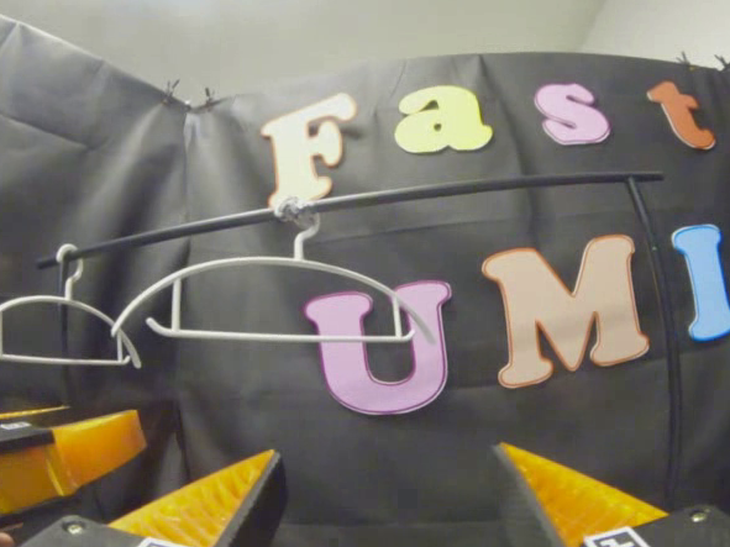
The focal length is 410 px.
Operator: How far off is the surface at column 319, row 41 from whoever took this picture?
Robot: 166 cm
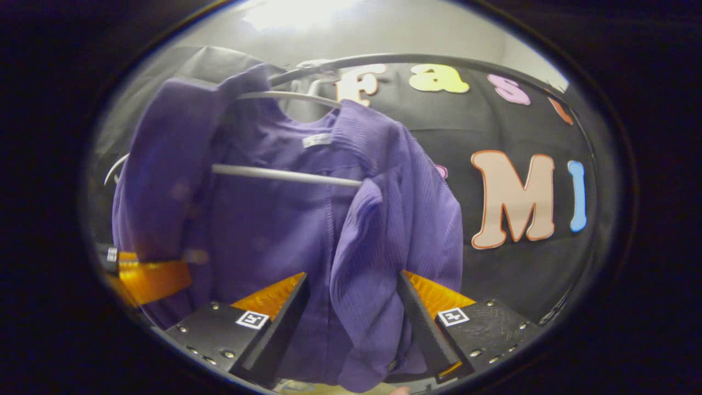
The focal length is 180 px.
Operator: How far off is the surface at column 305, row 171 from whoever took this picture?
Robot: 16 cm
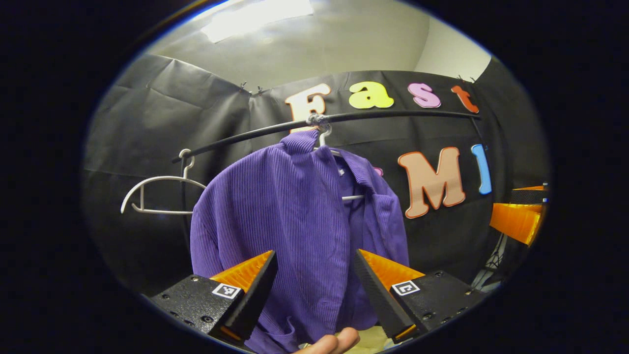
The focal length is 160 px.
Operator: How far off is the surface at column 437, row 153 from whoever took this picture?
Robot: 50 cm
